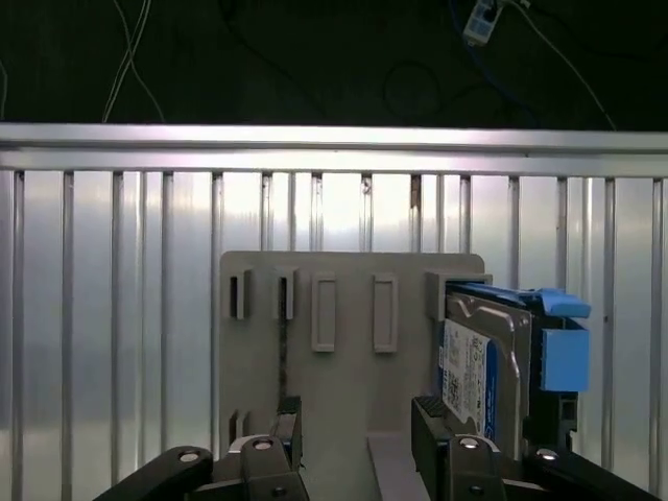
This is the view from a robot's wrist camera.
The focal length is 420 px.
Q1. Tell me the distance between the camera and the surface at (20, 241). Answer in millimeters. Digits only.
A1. 329

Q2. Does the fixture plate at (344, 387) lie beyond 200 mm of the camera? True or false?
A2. true

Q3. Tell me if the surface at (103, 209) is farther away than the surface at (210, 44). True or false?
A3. false

